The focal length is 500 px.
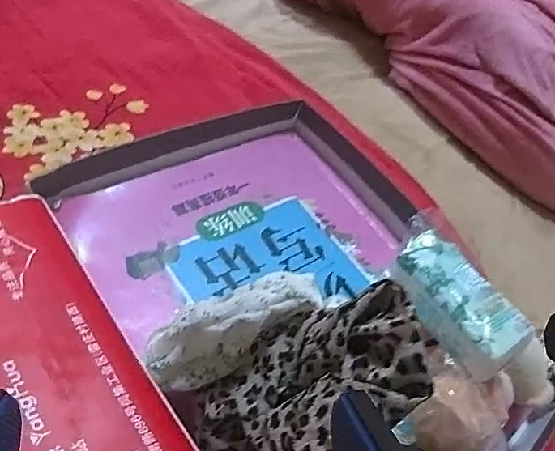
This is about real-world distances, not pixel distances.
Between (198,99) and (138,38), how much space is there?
0.109 meters

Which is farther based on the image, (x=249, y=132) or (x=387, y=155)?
(x=387, y=155)

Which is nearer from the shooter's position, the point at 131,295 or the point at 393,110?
the point at 131,295

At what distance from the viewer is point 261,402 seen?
0.177m

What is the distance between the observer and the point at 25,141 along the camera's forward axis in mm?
328

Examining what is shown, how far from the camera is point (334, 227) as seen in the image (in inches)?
13.69

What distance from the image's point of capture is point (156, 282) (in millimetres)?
278

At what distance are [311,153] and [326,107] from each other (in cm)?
7.0

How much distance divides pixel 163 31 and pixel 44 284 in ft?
1.191

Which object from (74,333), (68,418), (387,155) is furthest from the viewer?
(387,155)

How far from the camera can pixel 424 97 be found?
493 millimetres

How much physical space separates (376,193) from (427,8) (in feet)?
0.800

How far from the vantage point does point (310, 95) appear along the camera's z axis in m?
0.444

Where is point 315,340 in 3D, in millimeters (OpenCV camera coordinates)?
(14, 41, 175)

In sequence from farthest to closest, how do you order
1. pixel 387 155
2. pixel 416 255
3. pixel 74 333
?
pixel 387 155 → pixel 416 255 → pixel 74 333

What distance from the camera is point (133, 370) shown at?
0.543 ft

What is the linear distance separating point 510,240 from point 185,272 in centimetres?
29.5

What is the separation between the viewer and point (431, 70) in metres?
0.482

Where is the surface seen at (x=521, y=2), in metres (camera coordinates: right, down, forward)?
(0.287, -0.252, 0.481)

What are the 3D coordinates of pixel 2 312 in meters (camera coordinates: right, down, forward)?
(-0.098, 0.031, 0.158)

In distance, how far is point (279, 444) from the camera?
0.526 ft

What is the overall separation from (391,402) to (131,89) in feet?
1.098

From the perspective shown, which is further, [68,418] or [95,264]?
[95,264]
